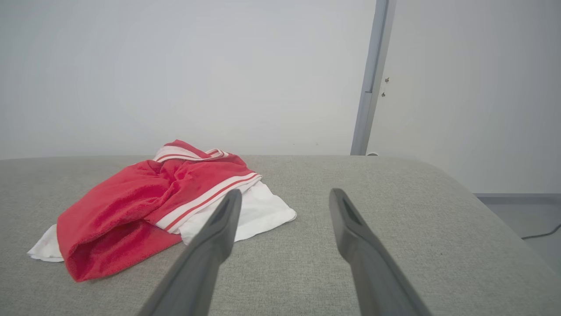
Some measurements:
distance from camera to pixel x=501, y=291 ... 195 mm
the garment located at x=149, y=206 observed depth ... 236 mm
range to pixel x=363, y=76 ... 524 mm
